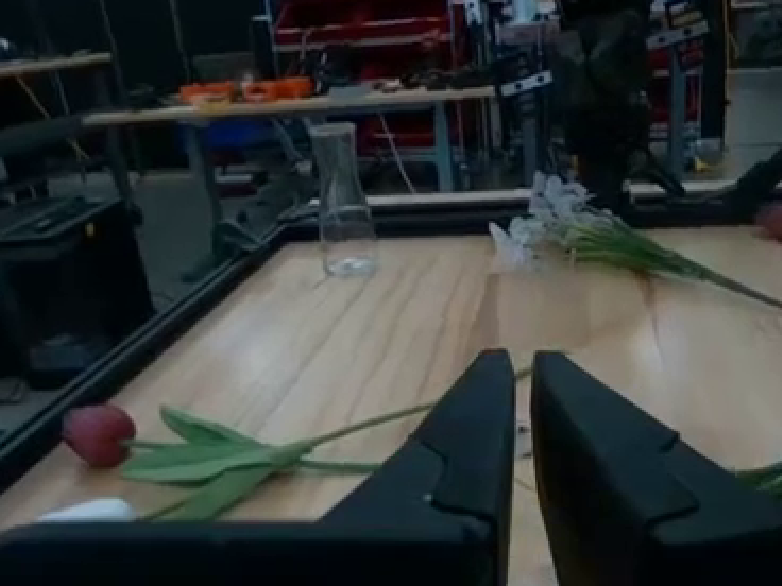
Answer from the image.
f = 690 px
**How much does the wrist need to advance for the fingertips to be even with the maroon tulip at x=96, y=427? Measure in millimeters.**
About 254 millimeters along the axis.

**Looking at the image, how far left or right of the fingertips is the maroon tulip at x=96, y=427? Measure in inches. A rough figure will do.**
Around 9 inches left.

